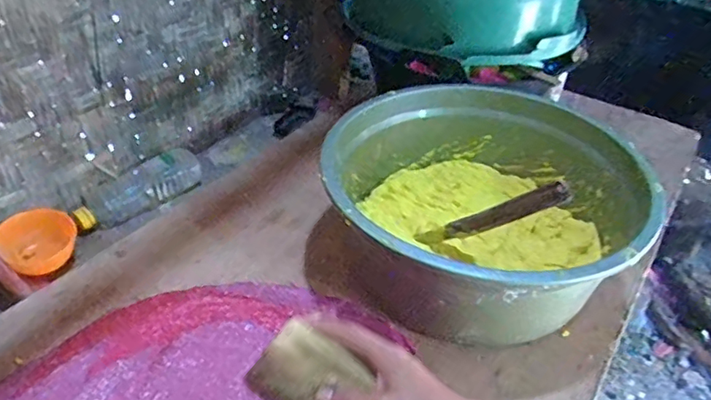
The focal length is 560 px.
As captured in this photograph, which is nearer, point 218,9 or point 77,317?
point 77,317

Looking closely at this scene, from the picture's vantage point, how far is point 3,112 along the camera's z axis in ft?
2.594

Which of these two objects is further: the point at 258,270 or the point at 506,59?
the point at 506,59

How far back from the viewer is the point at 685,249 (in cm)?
207.0

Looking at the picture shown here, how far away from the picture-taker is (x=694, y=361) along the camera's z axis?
1.886m

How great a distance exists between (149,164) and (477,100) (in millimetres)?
576

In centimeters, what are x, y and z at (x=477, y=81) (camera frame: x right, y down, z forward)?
(19.9, -19.3, 91.4)

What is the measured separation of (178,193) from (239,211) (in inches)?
7.34

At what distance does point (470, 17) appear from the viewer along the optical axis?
87.1 cm

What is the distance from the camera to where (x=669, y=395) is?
1.792 metres

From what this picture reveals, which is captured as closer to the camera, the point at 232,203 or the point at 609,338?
the point at 609,338

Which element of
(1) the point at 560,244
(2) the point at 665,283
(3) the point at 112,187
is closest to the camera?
(1) the point at 560,244

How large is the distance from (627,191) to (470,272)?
1.330 feet

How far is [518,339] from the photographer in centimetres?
69.8

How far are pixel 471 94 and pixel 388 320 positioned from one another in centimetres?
38.8

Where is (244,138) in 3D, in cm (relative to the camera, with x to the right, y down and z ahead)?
(-23.5, -13.1, 118.9)

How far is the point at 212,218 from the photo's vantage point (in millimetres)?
880

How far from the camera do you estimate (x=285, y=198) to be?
924 millimetres

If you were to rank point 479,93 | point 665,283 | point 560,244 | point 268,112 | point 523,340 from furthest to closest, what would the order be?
point 665,283, point 268,112, point 479,93, point 560,244, point 523,340

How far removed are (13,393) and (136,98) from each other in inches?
20.91

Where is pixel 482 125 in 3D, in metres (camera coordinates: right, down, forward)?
(0.208, -0.121, 0.919)

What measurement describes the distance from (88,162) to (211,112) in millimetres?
273

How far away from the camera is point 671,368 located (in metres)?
1.863
